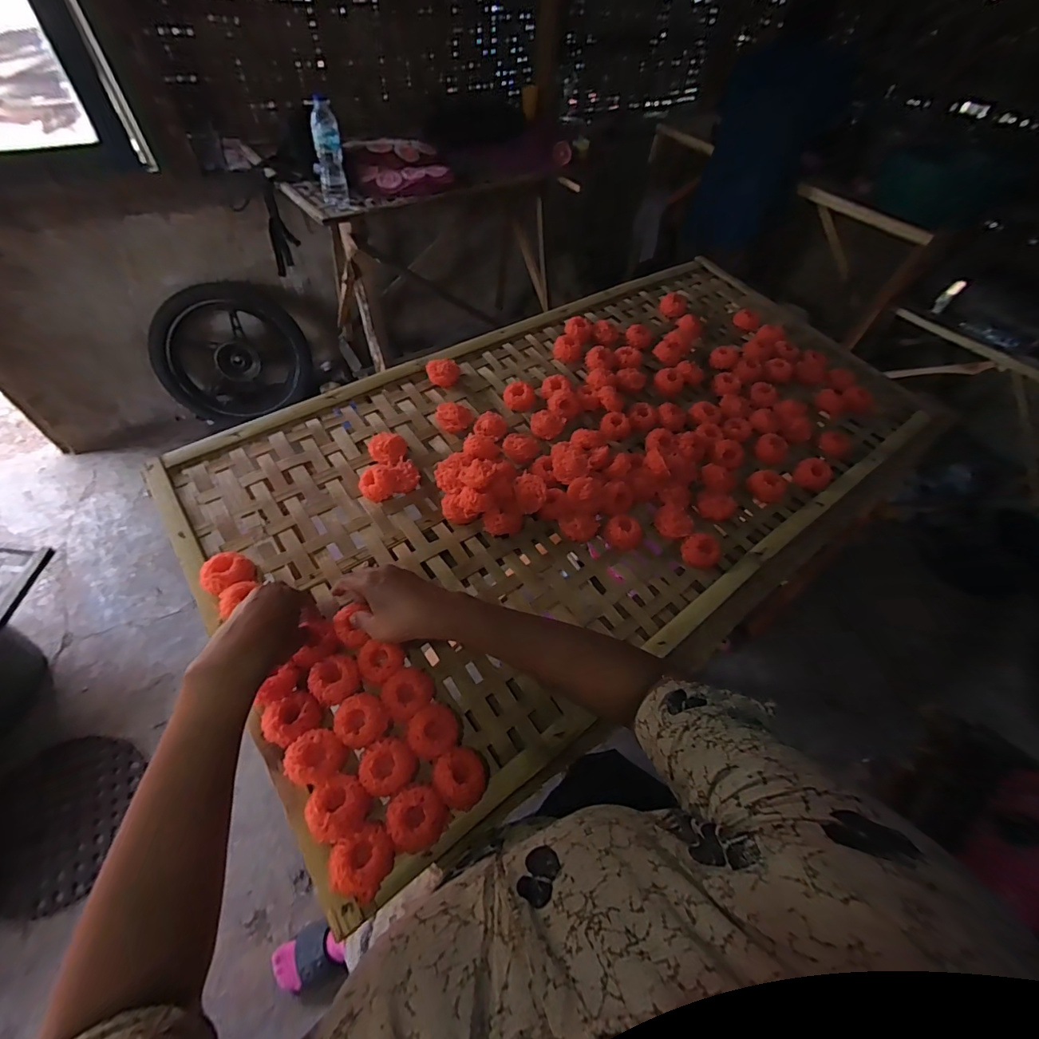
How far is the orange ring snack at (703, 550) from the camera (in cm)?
60.8
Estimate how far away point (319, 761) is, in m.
0.417
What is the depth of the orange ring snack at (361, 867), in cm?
39.3
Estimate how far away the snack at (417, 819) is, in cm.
41.0
